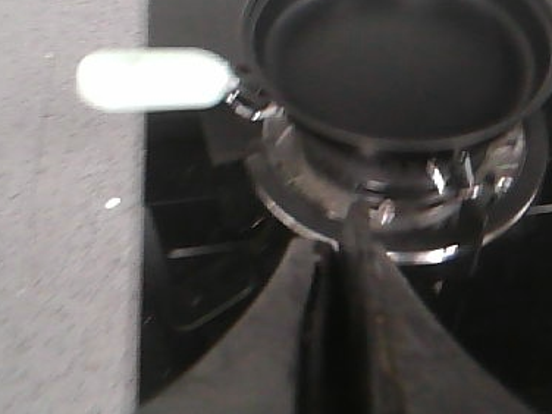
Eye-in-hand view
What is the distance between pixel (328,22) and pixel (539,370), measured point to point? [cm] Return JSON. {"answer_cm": 21.5}
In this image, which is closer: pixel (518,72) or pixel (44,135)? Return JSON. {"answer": "pixel (518,72)"}
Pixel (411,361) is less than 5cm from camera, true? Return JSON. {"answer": false}
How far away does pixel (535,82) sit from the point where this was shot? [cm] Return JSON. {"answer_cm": 34.6}
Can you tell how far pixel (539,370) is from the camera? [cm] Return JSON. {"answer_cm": 34.2}
